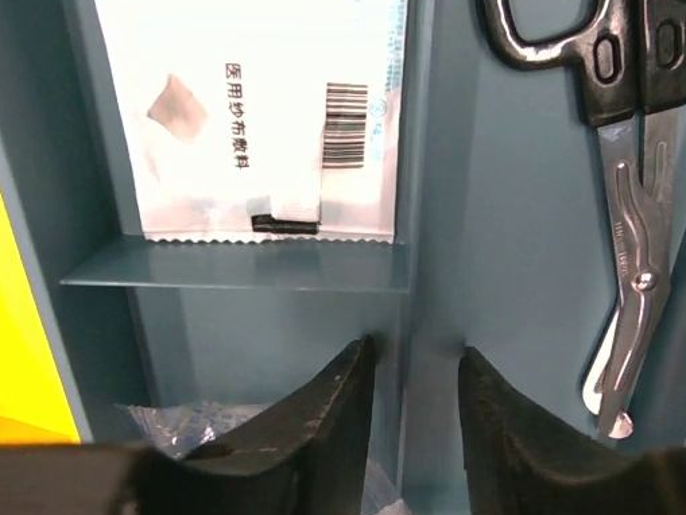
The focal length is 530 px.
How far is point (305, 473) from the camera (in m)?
0.064
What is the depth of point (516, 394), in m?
0.107
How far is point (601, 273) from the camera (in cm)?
14.0
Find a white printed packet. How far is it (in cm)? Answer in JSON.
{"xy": [258, 70], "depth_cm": 10.8}
